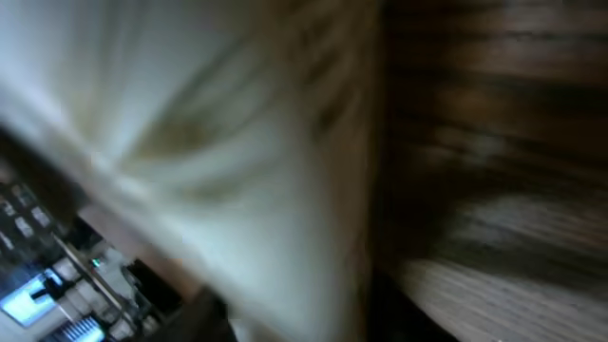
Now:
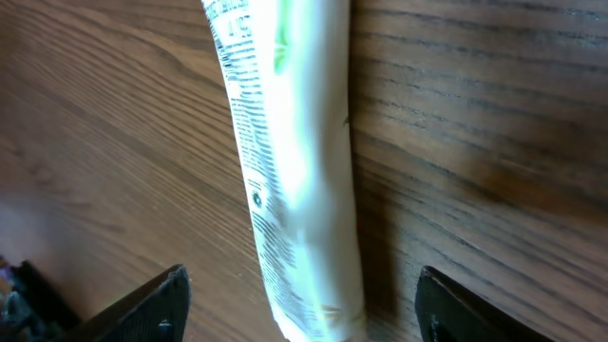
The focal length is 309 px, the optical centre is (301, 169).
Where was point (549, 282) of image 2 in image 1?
out of view
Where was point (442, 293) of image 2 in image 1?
on the gripper
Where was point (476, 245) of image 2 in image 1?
out of view
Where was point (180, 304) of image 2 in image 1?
on the gripper
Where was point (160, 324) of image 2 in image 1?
on the gripper
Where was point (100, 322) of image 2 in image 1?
on the gripper
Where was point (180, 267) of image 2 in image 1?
on the gripper
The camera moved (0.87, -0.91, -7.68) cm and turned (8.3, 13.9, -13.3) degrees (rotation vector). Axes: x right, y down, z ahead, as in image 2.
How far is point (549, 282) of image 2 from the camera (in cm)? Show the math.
In image 1: out of view, so can't triangulate
Depth ≈ 10.7 cm
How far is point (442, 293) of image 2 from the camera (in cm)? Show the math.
In image 1: it moves with the camera, so can't triangulate
Depth ≈ 7.8 cm
